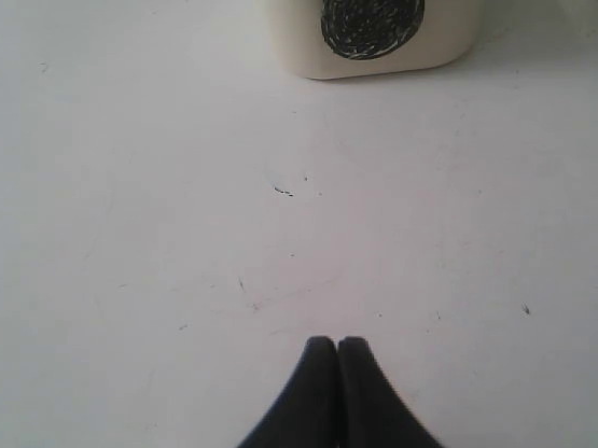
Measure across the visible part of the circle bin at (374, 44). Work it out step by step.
Physical span ≈ 13.6 cm
Opposite edges: (273, 39), (474, 39)
Span in pixels = 474 − 273 = 201 px
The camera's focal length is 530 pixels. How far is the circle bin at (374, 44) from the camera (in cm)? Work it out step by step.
Distance = focal length × physical span ÷ span in pixels = 530 × 13.6 ÷ 201 = 35.9 cm
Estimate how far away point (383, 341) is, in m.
0.235
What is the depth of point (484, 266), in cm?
25.9
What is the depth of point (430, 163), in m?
0.311
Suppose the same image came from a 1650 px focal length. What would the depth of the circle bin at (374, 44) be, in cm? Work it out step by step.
Distance = focal length × physical span ÷ span in pixels = 1650 × 13.6 ÷ 201 = 111.6 cm
